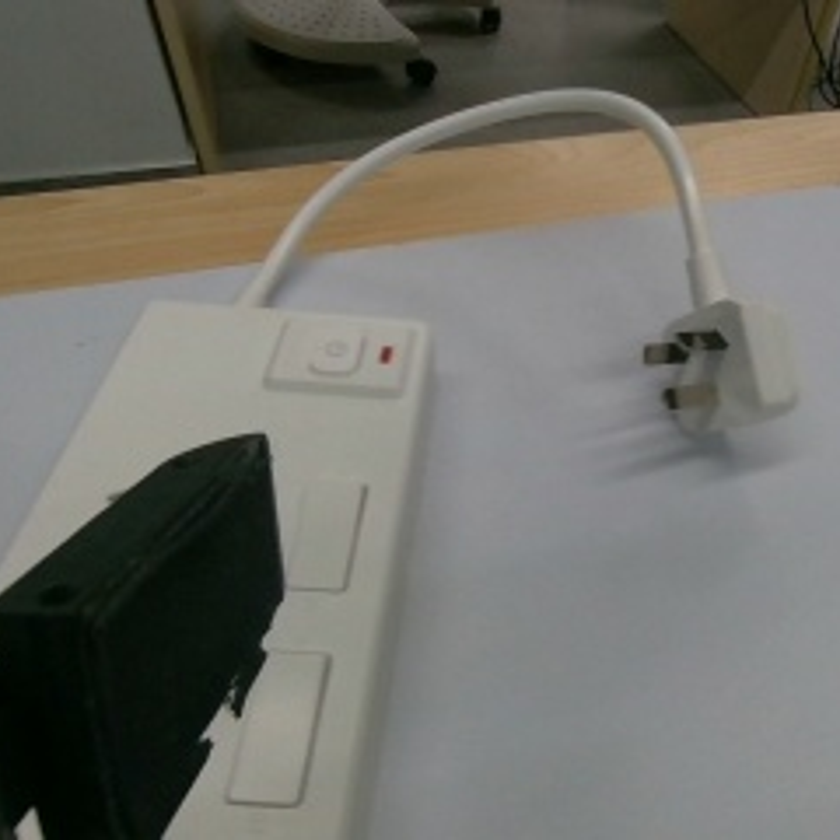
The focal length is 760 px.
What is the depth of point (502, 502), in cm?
22.0
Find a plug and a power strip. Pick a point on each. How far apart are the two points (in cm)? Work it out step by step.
Plug: at (726, 344), depth ≈ 21.6 cm
Power strip: at (225, 372), depth ≈ 21.0 cm
Offset across the image ≈ 14.0 cm
Depth offset = 21.6 - 21.0 = 0.6 cm
Distance = √(offset across the image² + depth offset²) = √(14.0² + 0.6²) = 14.0 cm
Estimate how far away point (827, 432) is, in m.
0.246
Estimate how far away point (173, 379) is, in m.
0.207
